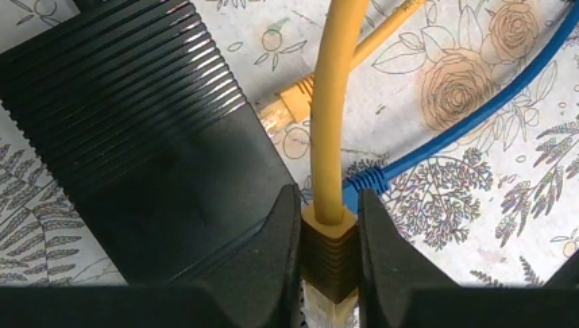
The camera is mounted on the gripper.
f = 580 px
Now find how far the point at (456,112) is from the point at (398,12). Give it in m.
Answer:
0.054 m
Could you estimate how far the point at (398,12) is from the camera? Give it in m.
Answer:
0.232 m
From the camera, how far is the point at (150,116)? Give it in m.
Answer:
0.190 m
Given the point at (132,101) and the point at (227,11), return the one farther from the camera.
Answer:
the point at (227,11)
